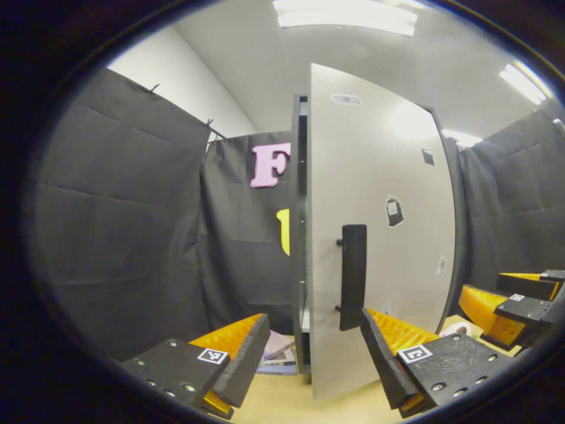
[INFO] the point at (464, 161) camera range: 92.3 centimeters
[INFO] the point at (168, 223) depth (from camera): 92.5 centimeters
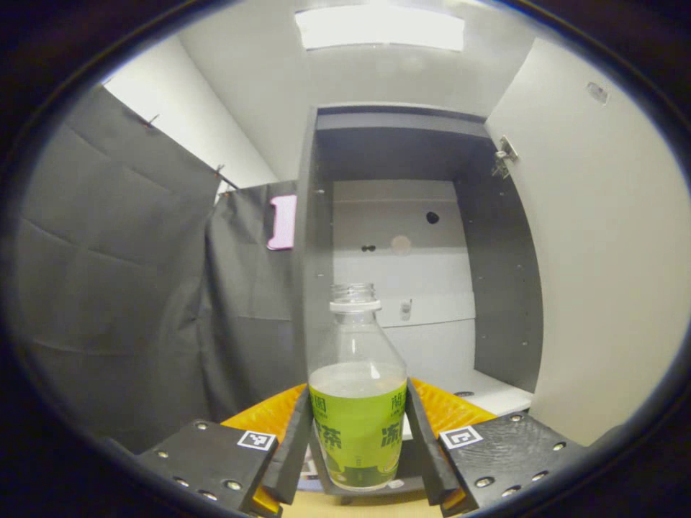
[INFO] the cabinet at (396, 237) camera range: 62.3 centimeters
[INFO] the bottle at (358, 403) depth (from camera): 10.0 centimeters
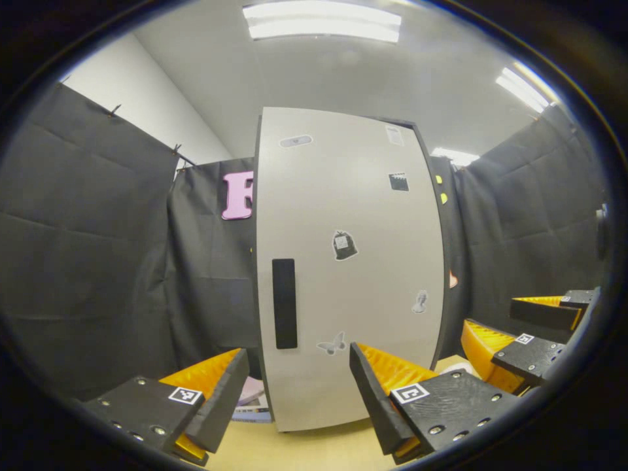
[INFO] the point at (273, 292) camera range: 36.3 centimeters
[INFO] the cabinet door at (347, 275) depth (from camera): 38.7 centimeters
